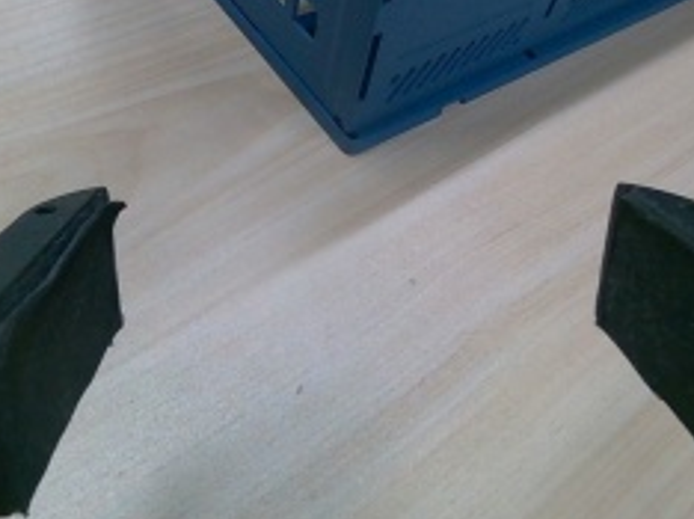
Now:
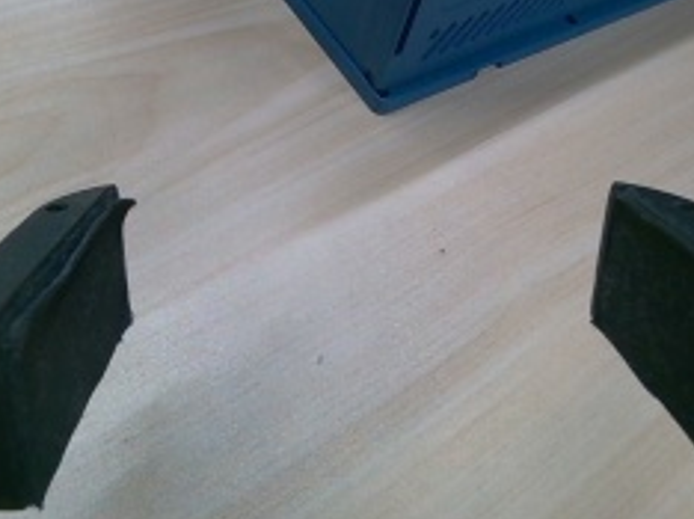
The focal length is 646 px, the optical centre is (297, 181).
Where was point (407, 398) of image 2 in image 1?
[382, 422]
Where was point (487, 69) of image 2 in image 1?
[452, 106]
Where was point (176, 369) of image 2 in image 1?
[165, 405]
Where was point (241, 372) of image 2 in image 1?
[226, 404]
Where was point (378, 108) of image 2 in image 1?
[348, 149]
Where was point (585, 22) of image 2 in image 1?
[543, 55]
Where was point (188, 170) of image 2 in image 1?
[172, 218]
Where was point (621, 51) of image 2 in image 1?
[580, 81]
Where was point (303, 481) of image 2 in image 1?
[286, 505]
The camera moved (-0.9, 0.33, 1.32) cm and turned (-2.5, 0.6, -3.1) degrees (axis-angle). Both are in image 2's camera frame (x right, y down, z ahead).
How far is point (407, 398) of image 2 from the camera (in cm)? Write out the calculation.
Same point in image 1: (382, 422)
Lens distortion: small
With the camera's turn undone = (382, 422) rotated by (2.5, -0.6, 3.1) degrees = (362, 394)
Disparity in x = 362 − 407 = -45 px
Pixels from centre = 362 − 297 = 65 px
Depth = (focal length × move right − pixels from centre × move ahead) / disparity = (646 × (-0.9) − 65 × 1.32) / (-45) = (-581.4 − 85.8) / (-45) = -667.2 / (-45) = 14.8 cm
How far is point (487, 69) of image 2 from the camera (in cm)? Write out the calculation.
Same point in image 1: (452, 106)
Lens distortion: small
With the camera's turn undone = (452, 106) rotated by (2.5, -0.6, 3.1) degrees = (450, 86)
Disparity in x = 450 − 487 = -37 px
Pixels from centre = 450 − 297 = 153 px
Depth = (focal length × move right − pixels from centre × move ahead) / disparity = (646 × (-0.9) − 153 × 1.32) / (-37) = (-581.4 − 201.96) / (-37) = -783.36 / (-37) = 21.2 cm
